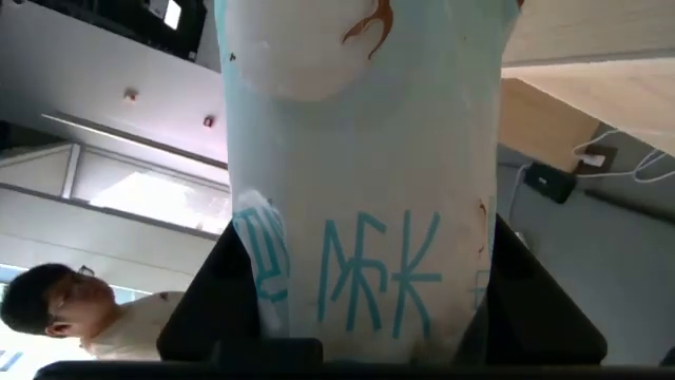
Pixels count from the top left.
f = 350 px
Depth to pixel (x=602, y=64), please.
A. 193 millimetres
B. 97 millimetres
A
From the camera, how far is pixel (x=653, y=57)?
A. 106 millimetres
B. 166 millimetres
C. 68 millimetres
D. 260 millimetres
B
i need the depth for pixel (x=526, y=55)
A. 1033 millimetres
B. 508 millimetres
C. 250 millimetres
C
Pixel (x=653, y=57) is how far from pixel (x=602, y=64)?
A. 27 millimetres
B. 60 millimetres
A
